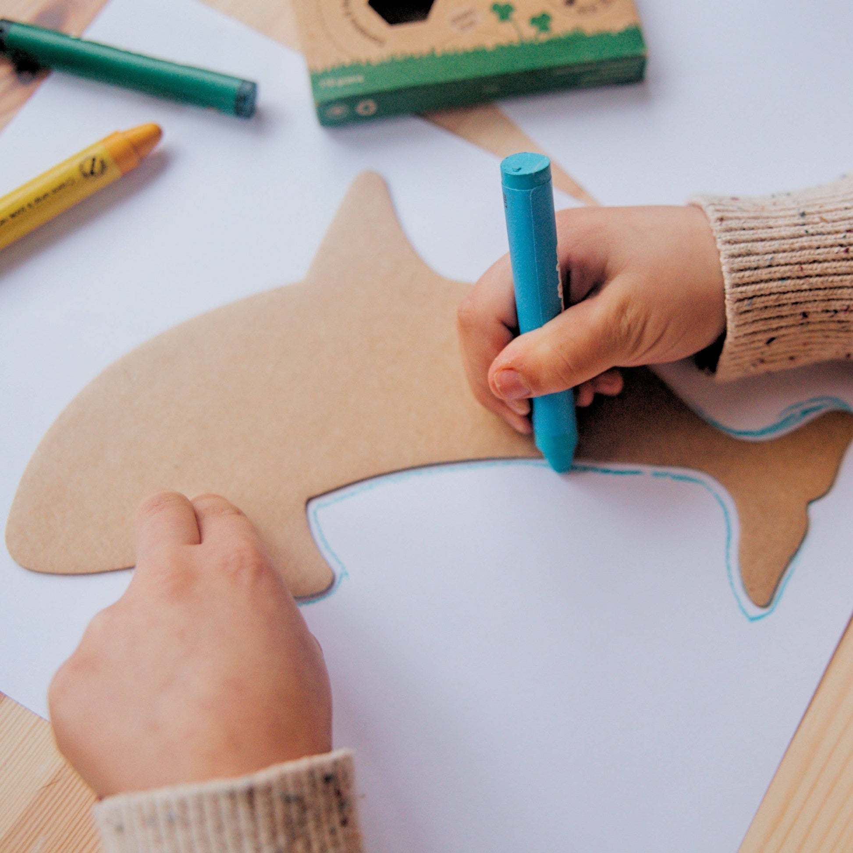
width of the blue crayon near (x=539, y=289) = 1 centimeter.
